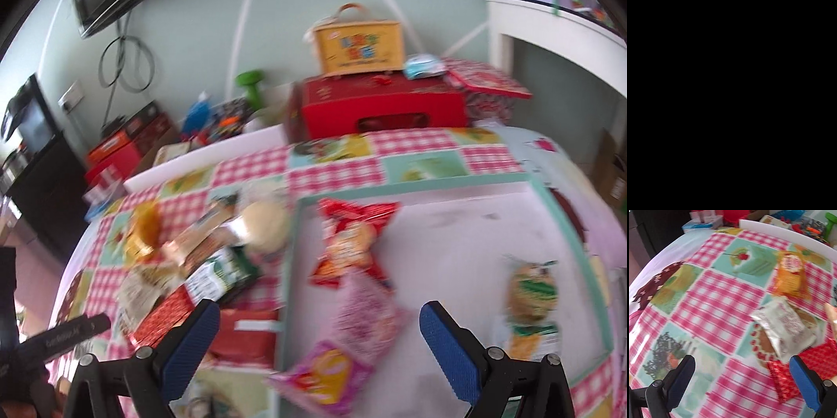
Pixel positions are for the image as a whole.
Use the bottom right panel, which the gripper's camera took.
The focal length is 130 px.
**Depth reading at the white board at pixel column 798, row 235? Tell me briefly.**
That's 27.4 centimeters.

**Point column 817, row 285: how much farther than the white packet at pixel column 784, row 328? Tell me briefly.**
Point column 817, row 285 is 5.7 centimeters farther back.

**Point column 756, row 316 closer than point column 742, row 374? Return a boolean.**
false

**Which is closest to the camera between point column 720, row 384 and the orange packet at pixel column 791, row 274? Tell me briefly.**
Point column 720, row 384 is in front.

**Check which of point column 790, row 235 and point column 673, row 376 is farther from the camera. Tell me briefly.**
That would be point column 790, row 235.

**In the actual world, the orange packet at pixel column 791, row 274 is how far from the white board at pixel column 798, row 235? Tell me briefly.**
Somewhere around 20.4 centimeters.

